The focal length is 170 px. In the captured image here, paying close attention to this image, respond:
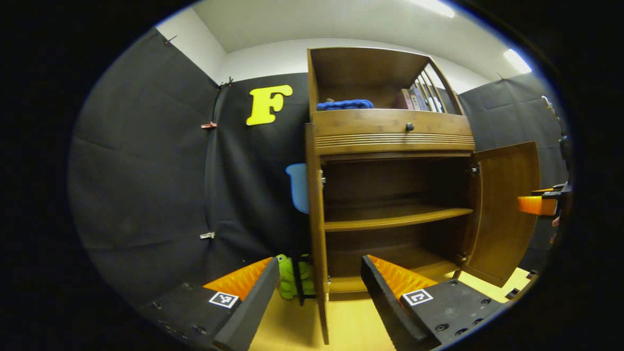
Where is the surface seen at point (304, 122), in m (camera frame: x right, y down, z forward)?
(-0.047, -0.350, 0.936)

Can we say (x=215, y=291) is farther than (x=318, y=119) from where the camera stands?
No

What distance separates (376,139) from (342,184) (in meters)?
0.420

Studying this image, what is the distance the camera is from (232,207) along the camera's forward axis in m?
0.913

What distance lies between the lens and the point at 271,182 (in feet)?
3.026

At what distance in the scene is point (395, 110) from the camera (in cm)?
44.4

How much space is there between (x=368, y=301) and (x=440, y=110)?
100.2 centimetres

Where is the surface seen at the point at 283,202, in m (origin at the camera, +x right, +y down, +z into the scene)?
(-0.156, 0.167, 0.917)

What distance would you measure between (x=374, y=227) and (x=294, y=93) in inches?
38.29

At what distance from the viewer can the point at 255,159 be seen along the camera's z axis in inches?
36.57

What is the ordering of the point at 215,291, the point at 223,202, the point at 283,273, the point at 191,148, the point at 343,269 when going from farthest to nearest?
the point at 223,202 → the point at 191,148 → the point at 343,269 → the point at 283,273 → the point at 215,291

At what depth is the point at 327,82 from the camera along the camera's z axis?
0.829m

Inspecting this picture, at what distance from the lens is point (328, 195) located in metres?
0.834

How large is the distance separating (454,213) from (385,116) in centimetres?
42.8

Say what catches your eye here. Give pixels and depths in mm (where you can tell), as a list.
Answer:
- light wood floor (348, 336)
- green frog toy (291, 276): 541 mm

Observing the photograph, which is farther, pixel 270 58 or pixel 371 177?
pixel 270 58

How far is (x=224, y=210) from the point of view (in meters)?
0.892

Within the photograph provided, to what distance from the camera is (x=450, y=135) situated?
0.402 meters
